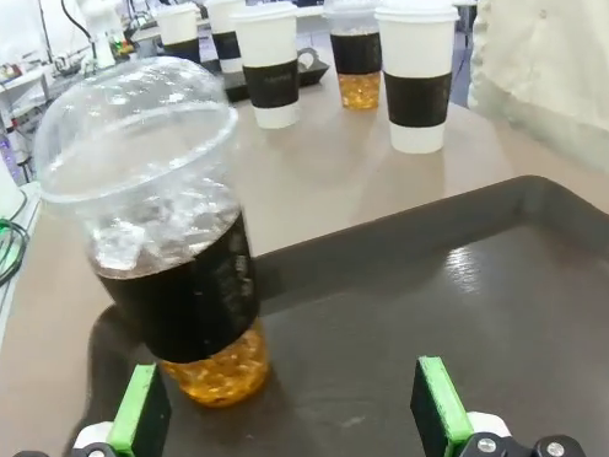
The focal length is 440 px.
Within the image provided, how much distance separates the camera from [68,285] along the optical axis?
362mm

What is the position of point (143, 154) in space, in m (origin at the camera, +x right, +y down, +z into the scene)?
(-0.061, -0.028, 0.158)

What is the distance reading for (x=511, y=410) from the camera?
208mm

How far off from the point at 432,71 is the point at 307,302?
0.916ft

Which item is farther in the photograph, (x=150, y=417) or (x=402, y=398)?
(x=402, y=398)

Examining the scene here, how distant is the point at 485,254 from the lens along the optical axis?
32.1 cm

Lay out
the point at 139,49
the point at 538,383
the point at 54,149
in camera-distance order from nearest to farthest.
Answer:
the point at 54,149, the point at 538,383, the point at 139,49

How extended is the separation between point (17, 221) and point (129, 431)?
88.6 centimetres

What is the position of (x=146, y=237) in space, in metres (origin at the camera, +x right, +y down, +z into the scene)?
(-0.060, 0.003, 0.161)

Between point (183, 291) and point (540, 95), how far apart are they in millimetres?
548

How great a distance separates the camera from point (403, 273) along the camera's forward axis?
0.32 metres

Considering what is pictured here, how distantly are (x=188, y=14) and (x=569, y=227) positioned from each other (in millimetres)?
775

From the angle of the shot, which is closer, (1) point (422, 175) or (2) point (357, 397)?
(2) point (357, 397)

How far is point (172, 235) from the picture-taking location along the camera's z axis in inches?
6.54

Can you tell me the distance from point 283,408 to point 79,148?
0.17 meters

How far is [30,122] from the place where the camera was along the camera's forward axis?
97.78 inches

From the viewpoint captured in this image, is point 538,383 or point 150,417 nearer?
point 150,417

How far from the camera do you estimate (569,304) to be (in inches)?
10.35

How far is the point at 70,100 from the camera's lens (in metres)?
0.16

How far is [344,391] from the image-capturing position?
23.9 cm

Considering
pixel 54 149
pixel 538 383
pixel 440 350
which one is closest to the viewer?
pixel 54 149

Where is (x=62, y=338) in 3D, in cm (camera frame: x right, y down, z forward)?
(-19.1, 8.5, 30.6)

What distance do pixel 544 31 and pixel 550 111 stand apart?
0.358 ft
